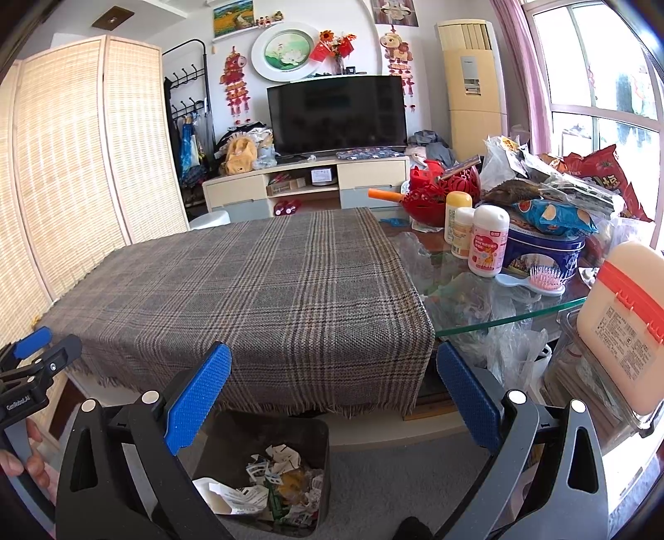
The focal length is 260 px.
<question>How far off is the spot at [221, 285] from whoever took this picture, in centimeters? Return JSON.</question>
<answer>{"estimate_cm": 41.9}</answer>
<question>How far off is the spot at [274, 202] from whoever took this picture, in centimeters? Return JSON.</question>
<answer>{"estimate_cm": 183.7}</answer>
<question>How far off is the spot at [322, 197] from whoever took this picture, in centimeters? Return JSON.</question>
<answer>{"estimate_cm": 190.3}</answer>
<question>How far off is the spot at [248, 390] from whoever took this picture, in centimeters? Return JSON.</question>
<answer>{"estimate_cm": 32.4}</answer>
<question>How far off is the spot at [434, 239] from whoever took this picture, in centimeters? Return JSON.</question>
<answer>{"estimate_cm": 50.0}</answer>
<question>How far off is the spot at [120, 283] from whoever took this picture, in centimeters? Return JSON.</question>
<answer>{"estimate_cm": 48.1}</answer>
